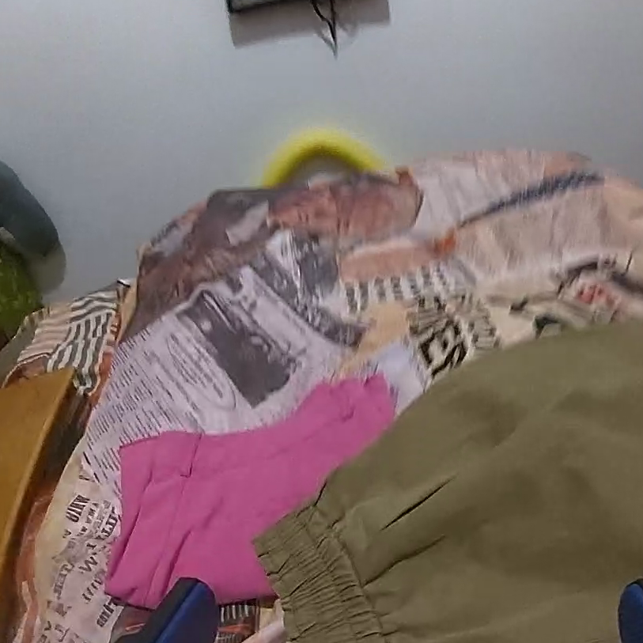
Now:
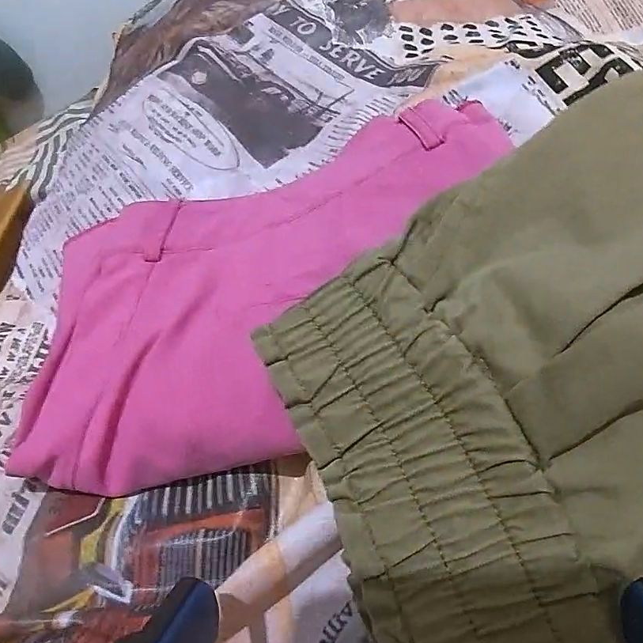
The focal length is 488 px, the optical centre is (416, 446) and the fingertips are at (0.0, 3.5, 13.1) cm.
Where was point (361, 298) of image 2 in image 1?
[300, 523]
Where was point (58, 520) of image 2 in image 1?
[133, 622]
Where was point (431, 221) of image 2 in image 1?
[333, 482]
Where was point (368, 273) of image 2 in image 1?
[303, 511]
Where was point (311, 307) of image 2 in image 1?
[279, 528]
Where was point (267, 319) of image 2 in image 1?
[258, 530]
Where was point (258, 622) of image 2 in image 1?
out of view
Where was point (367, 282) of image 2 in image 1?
[303, 515]
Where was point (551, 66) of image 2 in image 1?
[427, 343]
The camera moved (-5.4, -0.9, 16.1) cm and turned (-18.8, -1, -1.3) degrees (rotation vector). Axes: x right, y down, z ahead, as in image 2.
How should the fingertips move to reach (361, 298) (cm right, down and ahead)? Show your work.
In image 1: (300, 523)
Lens distortion: too large to triangulate
Estimated depth ≈ 14.0 cm
Right of the camera ≈ -1.6 cm
Down from the camera ≈ -4.4 cm
From the fingertips = (right, down, depth) - fingertips = (-1.6, -4.4, 14.0) - (0.0, 3.5, 13.1) = (-1.6, -7.9, 0.9) cm
Is that point where the fingertips would close? no
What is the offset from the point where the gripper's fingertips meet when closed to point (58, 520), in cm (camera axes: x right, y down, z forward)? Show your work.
In image 1: (133, 622)
Lens distortion: significant, but it mostly cancels in the depth
Without the rotation = (133, 622) rotated by (18.8, 1, 1.3) degrees = (158, 448)
Parallax in x = 158 - 58 = 100 px
Pixels from centre = 158 - 416 = -258 px
Depth = (focal length * move right - pixels from centre * move ahead) / parallax = (488 * (-5.4) - (-258) * 16.1) / 100 = (-2635.2 - (-4153.8)) / 100 = 1518.6 / 100 = 15.2 cm
Right of the camera ≈ -14.1 cm
Down from the camera ≈ 2.9 cm
From the fingertips = (right, down, depth) - fingertips = (-14.1, 2.9, 15.2) - (0.0, 3.5, 13.1) = (-14.1, -0.6, 2.1) cm
Is that point where the fingertips would close? no
